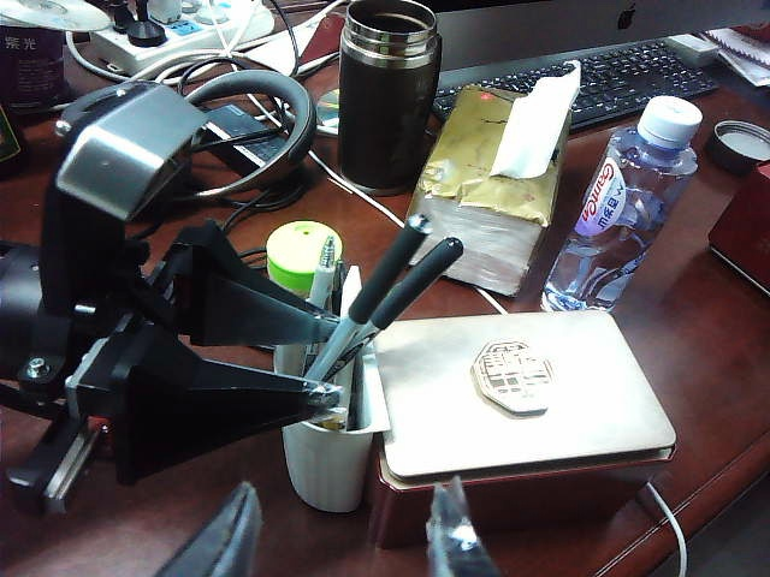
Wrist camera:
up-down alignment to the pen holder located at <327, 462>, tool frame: 0.136 m down
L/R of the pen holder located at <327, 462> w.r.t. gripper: left
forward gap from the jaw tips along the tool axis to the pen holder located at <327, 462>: 0.125 m
